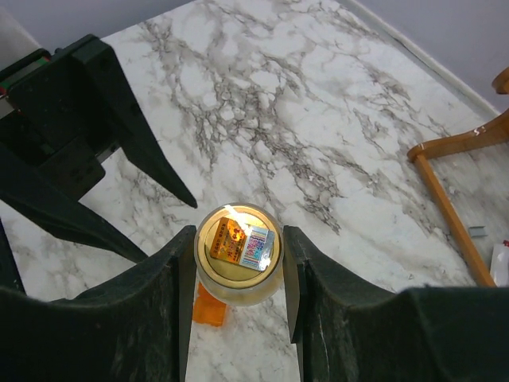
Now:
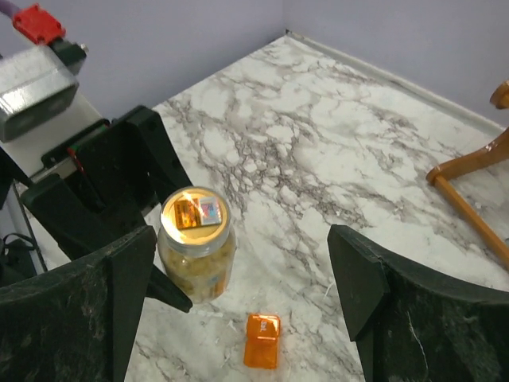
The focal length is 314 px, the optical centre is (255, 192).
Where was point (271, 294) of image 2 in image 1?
hidden
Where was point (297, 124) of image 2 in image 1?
[285, 73]
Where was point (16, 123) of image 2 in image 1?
moved
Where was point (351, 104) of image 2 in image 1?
[347, 59]
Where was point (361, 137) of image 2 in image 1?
[350, 98]
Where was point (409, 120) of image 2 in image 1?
[404, 87]
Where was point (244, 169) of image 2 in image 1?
[220, 115]
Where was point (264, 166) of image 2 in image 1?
[242, 116]
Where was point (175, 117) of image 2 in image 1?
[151, 43]
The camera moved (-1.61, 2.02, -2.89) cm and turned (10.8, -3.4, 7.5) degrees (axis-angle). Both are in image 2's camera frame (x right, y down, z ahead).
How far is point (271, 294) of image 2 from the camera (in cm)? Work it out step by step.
In image 1: hidden, so can't triangulate
Estimated depth ≈ 41.6 cm
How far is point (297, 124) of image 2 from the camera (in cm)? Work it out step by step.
In image 1: (285, 73)
Lens distortion: small
With the camera's turn undone = (285, 73) rotated by (-10.8, 3.4, -7.5) degrees = (291, 132)
Shift in y = 132 − 124 = 8 px, too small to triangulate
Estimated depth ≈ 60.0 cm
